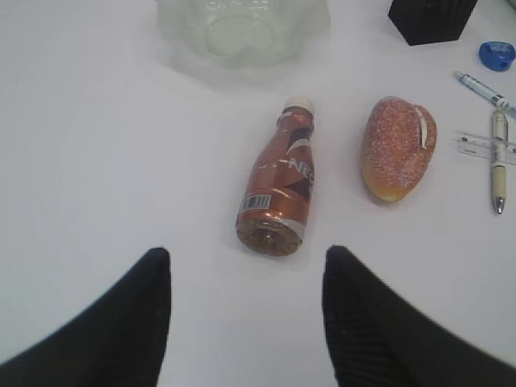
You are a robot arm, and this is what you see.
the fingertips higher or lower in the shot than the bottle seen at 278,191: lower
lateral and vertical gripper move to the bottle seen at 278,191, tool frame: 2.8 centimeters right; 7.0 centimeters down
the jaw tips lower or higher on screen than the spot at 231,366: higher
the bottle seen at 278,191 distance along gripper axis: 21.3 centimeters
